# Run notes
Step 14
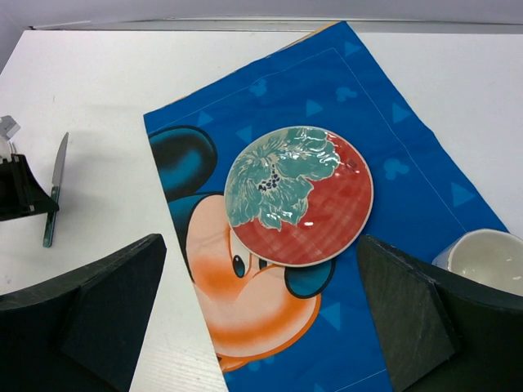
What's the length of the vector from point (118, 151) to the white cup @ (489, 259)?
587 millimeters.
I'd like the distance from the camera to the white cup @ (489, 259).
339 millimeters.
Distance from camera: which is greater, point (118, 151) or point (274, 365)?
Point (118, 151).
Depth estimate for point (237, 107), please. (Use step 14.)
567 millimeters.
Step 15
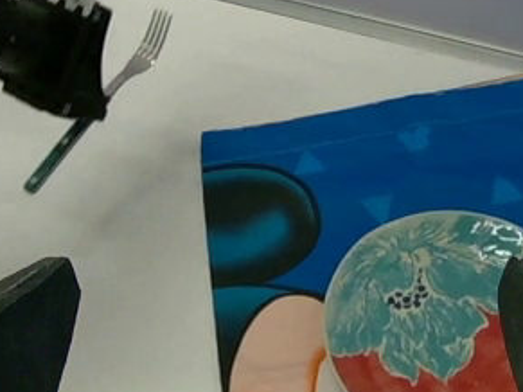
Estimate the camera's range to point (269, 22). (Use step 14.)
628 millimeters.
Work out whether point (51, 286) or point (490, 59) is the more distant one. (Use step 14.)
Point (490, 59).
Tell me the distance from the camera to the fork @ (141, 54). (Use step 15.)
687 millimeters.
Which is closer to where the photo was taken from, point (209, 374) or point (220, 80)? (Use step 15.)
Point (209, 374).
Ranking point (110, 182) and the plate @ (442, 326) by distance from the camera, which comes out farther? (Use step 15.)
Point (110, 182).
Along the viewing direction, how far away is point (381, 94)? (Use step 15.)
764 millimeters.
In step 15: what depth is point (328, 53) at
816 millimeters.
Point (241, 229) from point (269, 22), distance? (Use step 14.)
424 millimeters.
